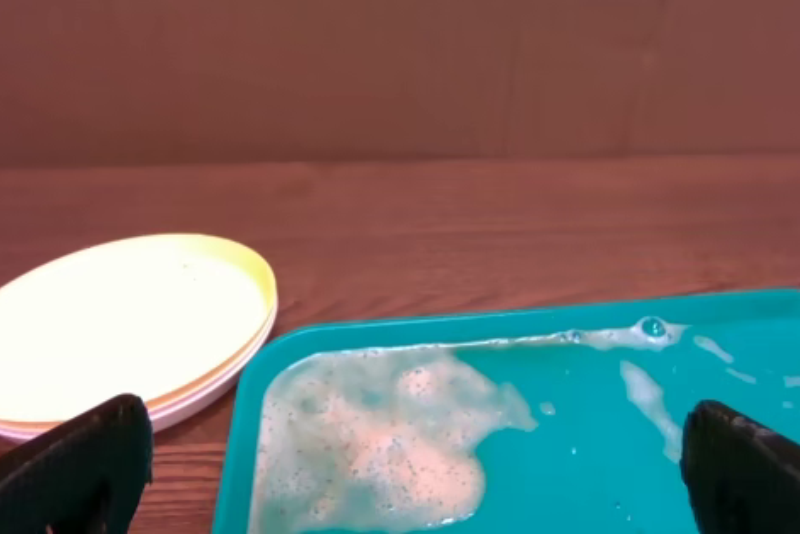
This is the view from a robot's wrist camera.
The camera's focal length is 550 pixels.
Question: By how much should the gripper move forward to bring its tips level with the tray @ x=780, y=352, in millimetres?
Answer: approx. 213 mm

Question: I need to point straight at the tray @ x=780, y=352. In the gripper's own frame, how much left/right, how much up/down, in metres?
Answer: right: 0.234 m, then down: 0.156 m

